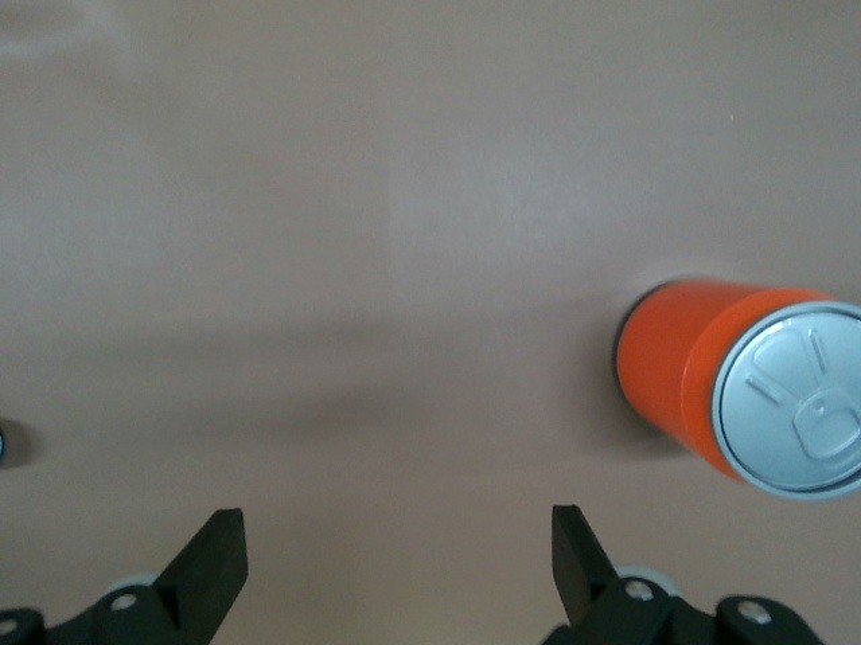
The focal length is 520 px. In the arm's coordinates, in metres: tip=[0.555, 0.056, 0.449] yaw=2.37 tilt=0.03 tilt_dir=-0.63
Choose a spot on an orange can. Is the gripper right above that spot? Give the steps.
Orange can: pixel (745, 370)
Going straight down, the gripper lands at: (431, 329)
Gap right in the image ≈ 0.257 m
Gap up in the image ≈ -0.011 m
Image right, in the arm's axes = (cos(yaw), sin(yaw)) = (cos(2.37), sin(2.37)) = (-0.717, 0.697)
Image up, in the arm's axes = (-sin(yaw), cos(yaw)) = (-0.697, -0.717)
Move = gap right · image right + gap up · image up = 0.257 · (-0.717, 0.697) + (-0.011) · (-0.697, -0.717) = (-0.177, 0.187) m
New position = tip + move = (0.555, 0.056) + (-0.177, 0.187) = (0.378, 0.243) m
Length of the move = √((-0.177)² + 0.187²) = 0.257 m
Lined up (within 0.02 m)? 0.257 ≥ 0.02, so no
